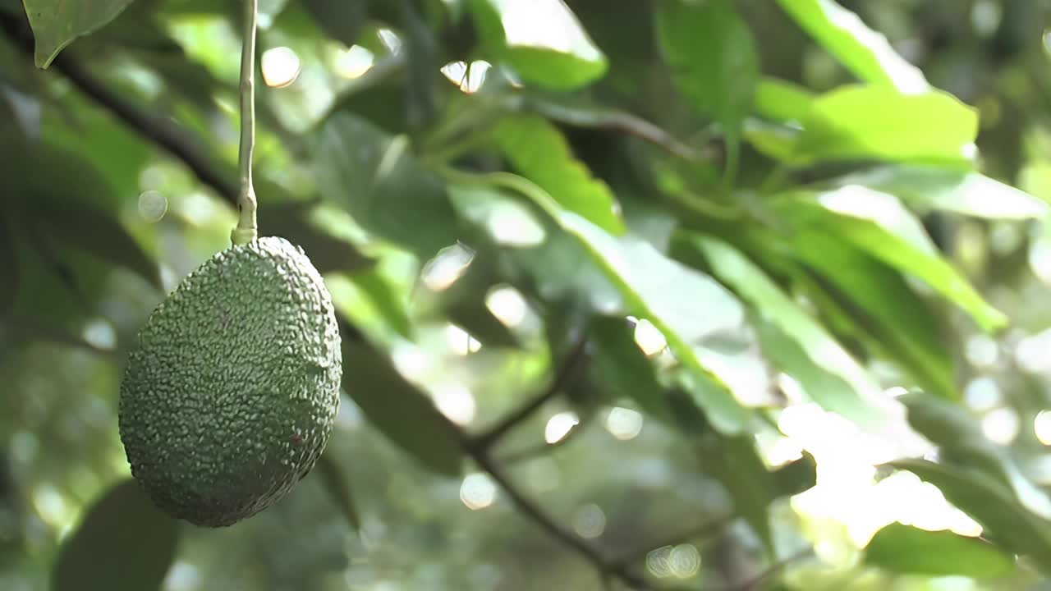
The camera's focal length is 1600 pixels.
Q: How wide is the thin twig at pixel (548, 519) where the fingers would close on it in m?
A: 0.008
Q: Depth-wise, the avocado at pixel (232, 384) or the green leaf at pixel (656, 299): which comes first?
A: avocado
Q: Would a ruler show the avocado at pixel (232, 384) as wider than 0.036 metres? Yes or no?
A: yes
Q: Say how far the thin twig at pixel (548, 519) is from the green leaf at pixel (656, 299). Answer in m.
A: 0.399
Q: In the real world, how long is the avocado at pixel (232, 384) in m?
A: 0.102
